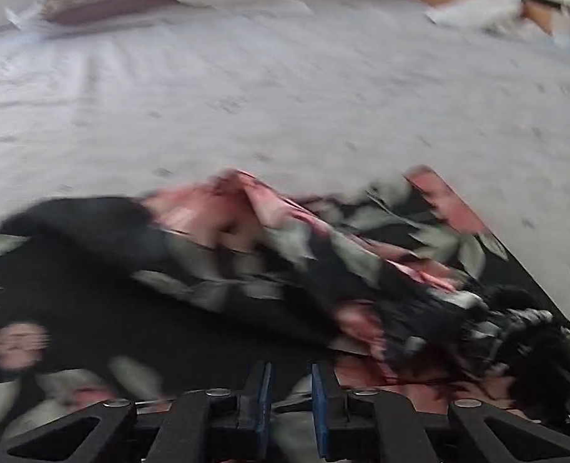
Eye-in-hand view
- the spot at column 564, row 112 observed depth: 564mm.
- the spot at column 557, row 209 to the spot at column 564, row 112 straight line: 311mm.
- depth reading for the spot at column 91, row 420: 84mm.
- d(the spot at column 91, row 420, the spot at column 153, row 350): 126mm.
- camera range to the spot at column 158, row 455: 71mm.
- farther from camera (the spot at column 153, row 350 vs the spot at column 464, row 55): The spot at column 464, row 55.
